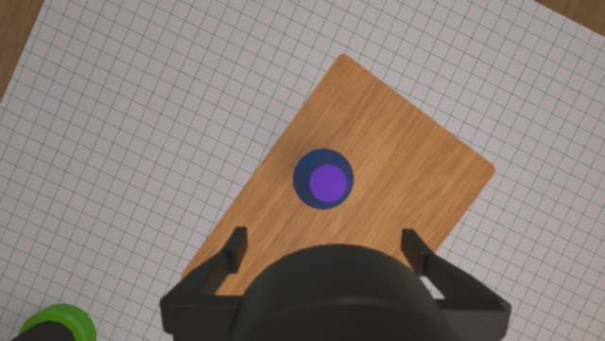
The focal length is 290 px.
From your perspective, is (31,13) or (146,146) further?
(31,13)

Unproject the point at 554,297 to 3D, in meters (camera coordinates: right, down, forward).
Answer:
(0.349, 0.176, 0.397)

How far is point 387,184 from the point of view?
0.386 m

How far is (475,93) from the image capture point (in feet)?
1.255

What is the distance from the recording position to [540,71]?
0.383 metres

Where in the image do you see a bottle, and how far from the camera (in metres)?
[322, 178], 0.234 metres

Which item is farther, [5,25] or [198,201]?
[5,25]

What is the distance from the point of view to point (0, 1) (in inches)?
49.64

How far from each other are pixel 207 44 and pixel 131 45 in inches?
3.85

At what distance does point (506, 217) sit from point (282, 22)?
398mm

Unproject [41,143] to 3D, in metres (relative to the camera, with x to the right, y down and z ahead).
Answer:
(-0.343, -0.035, 0.377)

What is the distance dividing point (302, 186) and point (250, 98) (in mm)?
171

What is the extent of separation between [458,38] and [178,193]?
0.424 metres

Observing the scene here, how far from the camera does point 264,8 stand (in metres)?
0.373

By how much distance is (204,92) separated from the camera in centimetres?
37.7

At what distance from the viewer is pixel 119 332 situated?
15.37 inches

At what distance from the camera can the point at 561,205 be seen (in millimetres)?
391

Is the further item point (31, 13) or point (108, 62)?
point (31, 13)
